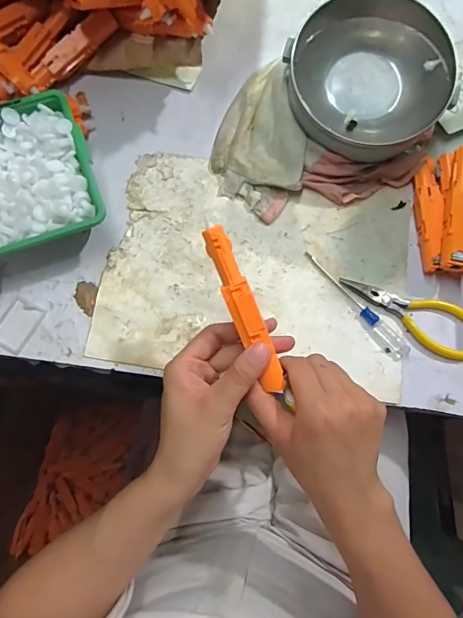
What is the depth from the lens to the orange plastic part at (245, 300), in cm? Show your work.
Opposite edges: (209, 227), (278, 393)
Real size parallel to the image plane ≈ 12.3 cm
Apparent size = √((278 − 209)² + (393 − 227)²) = 180 px
Focal length ≈ 430 px
Distance = focal length × real size / apparent size = 430 × 12.3 / 180 = 29.4 cm
